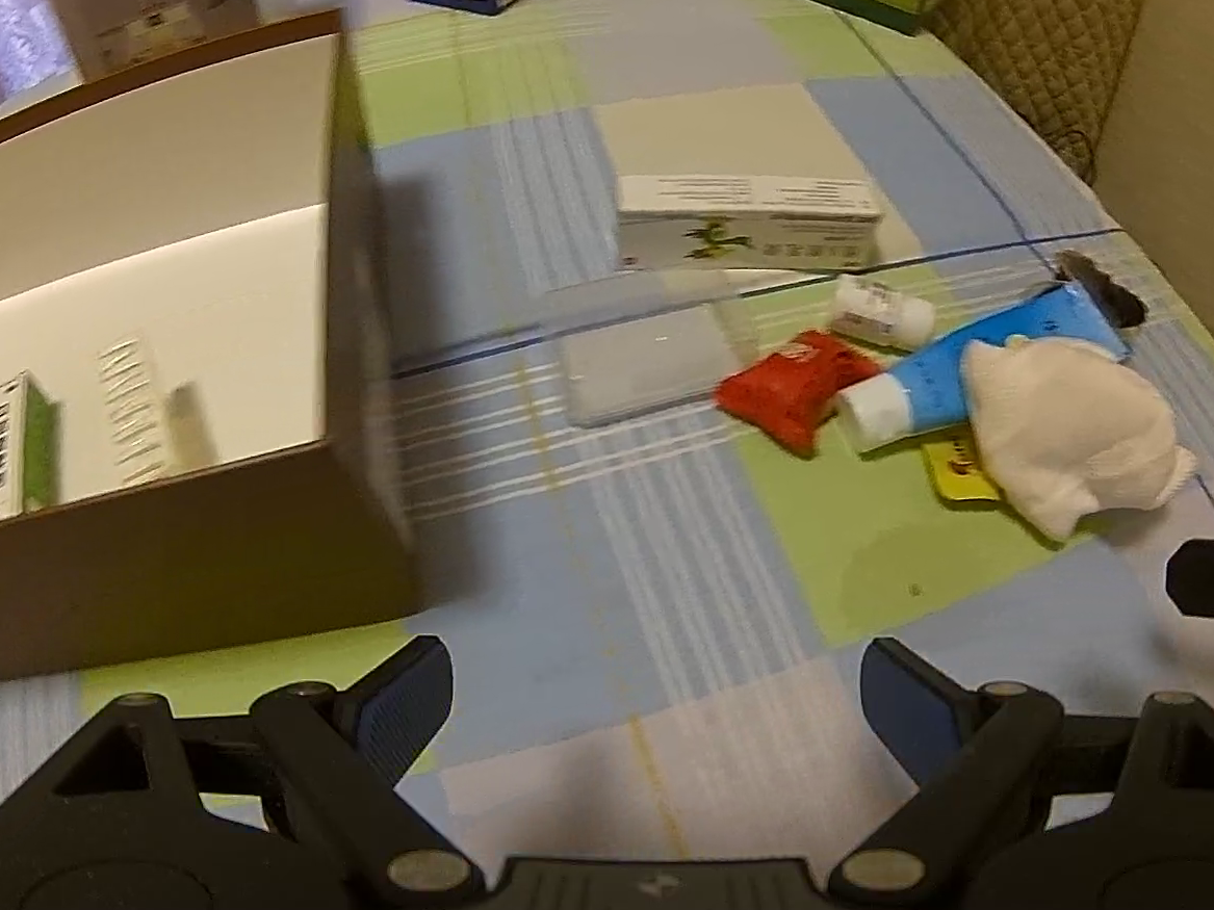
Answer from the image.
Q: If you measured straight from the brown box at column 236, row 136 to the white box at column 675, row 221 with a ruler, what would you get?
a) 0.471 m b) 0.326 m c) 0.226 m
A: c) 0.226 m
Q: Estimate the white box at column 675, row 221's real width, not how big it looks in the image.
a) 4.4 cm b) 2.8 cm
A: a) 4.4 cm
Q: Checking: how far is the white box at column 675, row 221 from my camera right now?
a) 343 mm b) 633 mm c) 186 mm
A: a) 343 mm
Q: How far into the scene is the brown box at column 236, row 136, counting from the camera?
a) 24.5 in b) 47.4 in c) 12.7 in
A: c) 12.7 in
